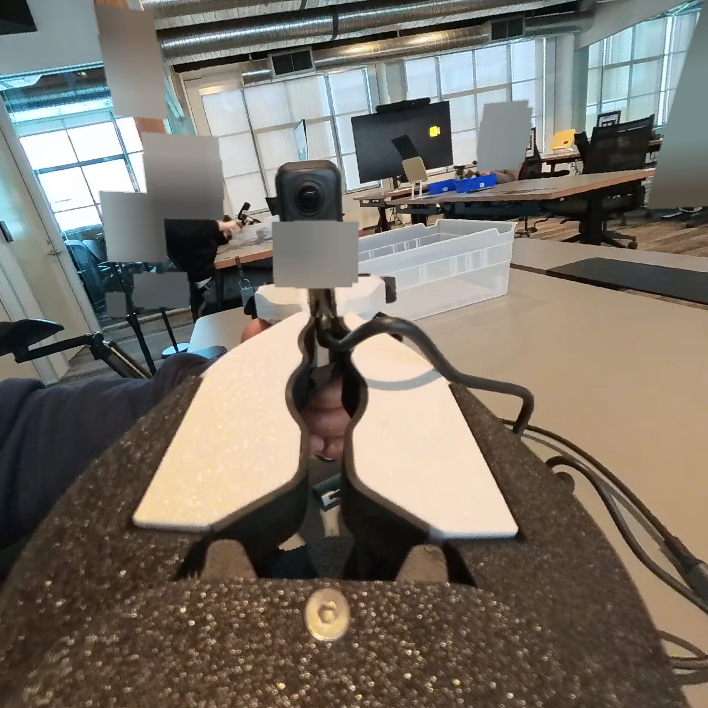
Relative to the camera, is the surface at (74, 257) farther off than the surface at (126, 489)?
yes
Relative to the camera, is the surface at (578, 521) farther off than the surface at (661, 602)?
no
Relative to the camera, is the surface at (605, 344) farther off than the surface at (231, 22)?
no
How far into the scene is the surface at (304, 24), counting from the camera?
roughly 4461 mm
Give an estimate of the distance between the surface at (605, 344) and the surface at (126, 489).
roughly 450 mm
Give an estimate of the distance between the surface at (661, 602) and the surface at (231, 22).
roughly 5855 mm
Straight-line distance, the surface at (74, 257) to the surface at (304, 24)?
roughly 3840 mm
